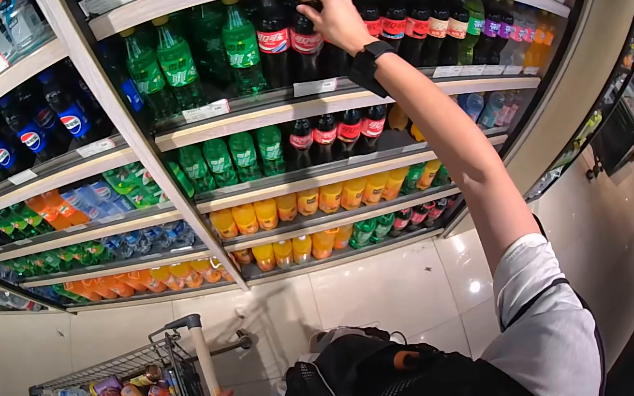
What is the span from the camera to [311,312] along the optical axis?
1.418m

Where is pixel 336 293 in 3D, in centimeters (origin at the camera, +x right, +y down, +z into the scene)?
(11.7, 49.8, 150.8)

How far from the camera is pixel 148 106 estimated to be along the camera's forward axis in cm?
50.4

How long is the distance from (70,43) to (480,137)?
0.531 metres

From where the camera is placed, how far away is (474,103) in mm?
828

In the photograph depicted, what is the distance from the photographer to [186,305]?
4.468 ft

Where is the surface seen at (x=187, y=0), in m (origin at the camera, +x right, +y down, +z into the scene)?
(-0.166, -0.284, 0.324)

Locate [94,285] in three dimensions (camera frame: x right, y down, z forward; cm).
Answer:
(-101.9, 42.1, 106.1)

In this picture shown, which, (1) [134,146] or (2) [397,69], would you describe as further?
(1) [134,146]

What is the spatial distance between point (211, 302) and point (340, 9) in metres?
1.426

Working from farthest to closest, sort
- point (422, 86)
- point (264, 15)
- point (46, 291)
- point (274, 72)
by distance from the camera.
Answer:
point (46, 291)
point (274, 72)
point (264, 15)
point (422, 86)

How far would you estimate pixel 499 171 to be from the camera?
0.282m

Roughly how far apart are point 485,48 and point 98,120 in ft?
3.217

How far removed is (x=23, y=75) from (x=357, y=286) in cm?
158.7

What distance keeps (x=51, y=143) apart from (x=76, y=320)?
134.4cm

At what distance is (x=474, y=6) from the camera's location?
51.6cm

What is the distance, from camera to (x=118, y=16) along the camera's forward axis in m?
0.295

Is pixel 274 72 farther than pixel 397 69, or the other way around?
pixel 274 72

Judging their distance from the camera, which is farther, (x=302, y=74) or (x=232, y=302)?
(x=232, y=302)

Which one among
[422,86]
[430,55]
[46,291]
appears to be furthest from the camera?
[46,291]

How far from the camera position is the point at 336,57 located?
1.862ft

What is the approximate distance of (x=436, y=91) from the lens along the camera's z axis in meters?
0.335

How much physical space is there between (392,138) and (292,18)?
21.74 inches
